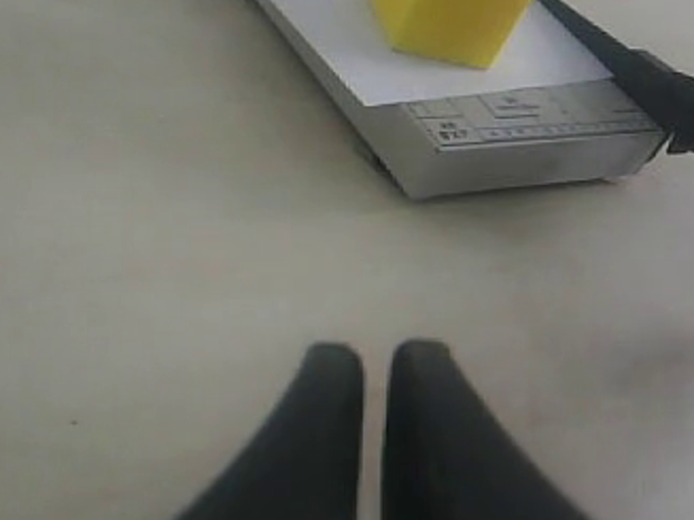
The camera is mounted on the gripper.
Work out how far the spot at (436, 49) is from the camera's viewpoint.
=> 20.6 in
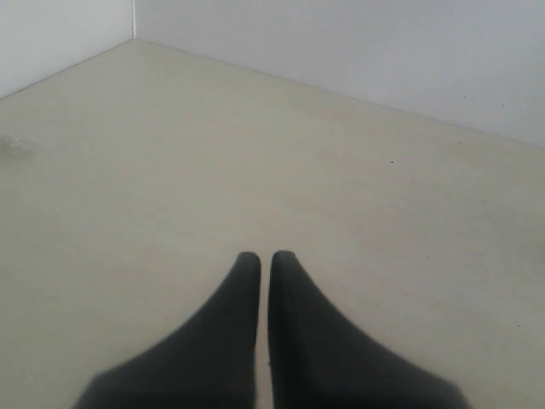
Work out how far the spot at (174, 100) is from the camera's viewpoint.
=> 23.3 in
